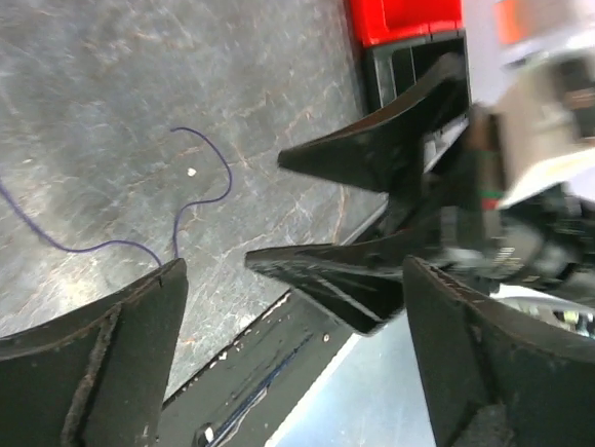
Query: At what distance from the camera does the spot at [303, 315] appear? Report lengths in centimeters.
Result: 42.4
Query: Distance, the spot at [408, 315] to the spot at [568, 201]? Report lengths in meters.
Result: 0.120
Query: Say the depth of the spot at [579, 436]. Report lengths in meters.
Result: 0.060
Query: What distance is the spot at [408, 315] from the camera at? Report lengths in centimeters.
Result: 14.2
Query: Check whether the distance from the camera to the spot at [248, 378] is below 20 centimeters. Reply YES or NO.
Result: NO
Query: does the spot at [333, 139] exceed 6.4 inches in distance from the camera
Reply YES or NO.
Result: YES
